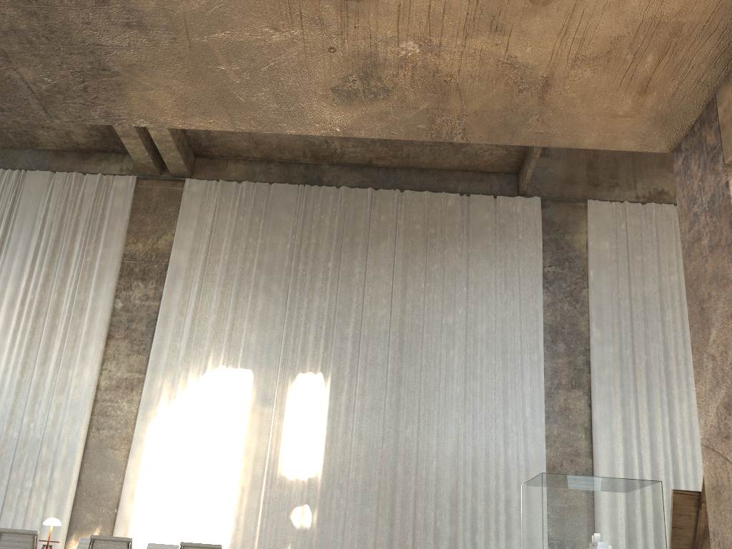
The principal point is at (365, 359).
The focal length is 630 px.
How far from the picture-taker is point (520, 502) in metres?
11.4

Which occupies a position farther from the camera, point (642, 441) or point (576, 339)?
point (576, 339)

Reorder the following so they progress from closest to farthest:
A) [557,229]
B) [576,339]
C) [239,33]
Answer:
[239,33]
[576,339]
[557,229]

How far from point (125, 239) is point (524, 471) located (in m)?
9.40

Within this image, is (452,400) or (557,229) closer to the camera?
(452,400)

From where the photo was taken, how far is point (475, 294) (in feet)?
41.6

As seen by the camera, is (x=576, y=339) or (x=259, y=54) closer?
(x=259, y=54)

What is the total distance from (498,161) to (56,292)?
31.5 feet

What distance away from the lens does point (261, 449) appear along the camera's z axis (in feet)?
38.6

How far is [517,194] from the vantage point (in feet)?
44.6

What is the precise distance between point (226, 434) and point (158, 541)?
87.3 inches

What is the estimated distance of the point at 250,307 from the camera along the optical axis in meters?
12.7

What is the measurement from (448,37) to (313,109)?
108 cm

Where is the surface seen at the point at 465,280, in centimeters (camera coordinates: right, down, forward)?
(203, -161, 1282)

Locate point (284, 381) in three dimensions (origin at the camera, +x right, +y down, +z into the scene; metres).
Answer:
(-1.58, 0.43, 12.21)

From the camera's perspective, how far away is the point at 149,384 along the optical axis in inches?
480

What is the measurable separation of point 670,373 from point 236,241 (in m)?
9.07

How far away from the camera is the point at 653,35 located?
3540 mm

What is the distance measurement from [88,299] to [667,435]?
11668 millimetres

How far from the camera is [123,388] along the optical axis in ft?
40.5

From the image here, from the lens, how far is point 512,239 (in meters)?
13.1

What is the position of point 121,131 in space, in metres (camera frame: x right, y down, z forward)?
(-4.87, -4.54, 12.54)

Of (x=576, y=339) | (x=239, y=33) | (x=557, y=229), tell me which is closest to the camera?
(x=239, y=33)
